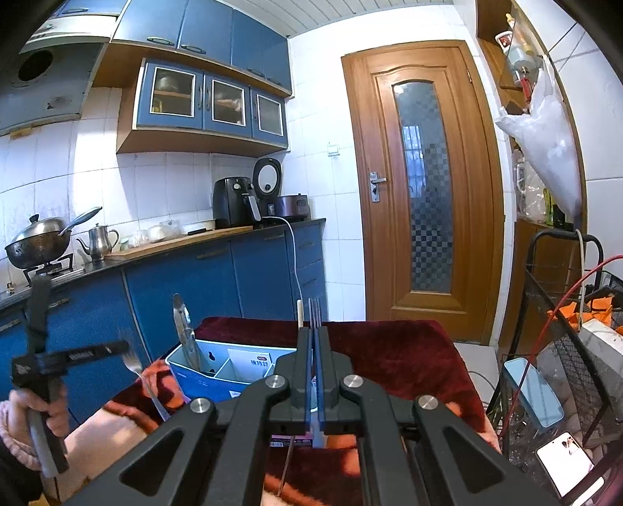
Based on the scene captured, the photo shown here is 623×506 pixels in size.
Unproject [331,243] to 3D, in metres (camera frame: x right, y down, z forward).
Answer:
(0.133, -0.063, 1.631)

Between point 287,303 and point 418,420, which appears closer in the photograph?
point 418,420

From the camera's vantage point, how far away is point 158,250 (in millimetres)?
679

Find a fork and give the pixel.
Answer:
[140, 375]

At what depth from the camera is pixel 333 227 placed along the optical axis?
1.60 m

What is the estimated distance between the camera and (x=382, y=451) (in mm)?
44

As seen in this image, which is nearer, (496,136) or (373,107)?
(496,136)

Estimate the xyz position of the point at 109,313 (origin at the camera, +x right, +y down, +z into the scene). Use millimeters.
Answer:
(-616, 170, 533)

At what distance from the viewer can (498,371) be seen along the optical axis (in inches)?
35.39

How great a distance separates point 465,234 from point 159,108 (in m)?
1.68

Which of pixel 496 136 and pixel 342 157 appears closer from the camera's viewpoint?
pixel 496 136

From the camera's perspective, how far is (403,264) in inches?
54.57

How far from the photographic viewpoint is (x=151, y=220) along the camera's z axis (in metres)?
1.10

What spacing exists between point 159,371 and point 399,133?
1.51 m

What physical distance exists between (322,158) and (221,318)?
127.4 cm

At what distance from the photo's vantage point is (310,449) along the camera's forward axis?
0.687ft

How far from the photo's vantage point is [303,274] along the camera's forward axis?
1.46m

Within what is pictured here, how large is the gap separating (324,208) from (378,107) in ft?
2.51
